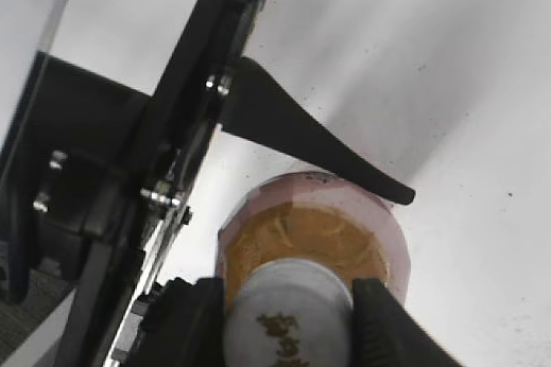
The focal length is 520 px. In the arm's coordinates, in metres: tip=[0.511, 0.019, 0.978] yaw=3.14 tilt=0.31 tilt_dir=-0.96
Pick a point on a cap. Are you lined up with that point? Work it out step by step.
Cap: at (288, 330)
Where the gripper would land: (290, 318)
Gap right in the image ~ 0.001 m
Gap up in the image ~ 0.002 m
Image right, in the arm's axes = (cos(yaw), sin(yaw)) = (cos(3.14), sin(3.14)) = (-1.000, 0.002)
Image up, in the arm's axes = (-sin(yaw), cos(yaw)) = (-0.002, -1.000)
Move = gap right * image right + gap up * image up = 0.001 * (-1.000, 0.002) + 0.002 * (-0.002, -1.000) = (-0.001, -0.002) m
New position = tip + move = (0.511, 0.019) + (-0.001, -0.002) = (0.510, 0.017) m
Distance to move = sqrt((-0.001)**2 + (-0.002)**2) = 0.002 m
Lined up (within 0.02 m)? 0.002 < 0.02, so yes
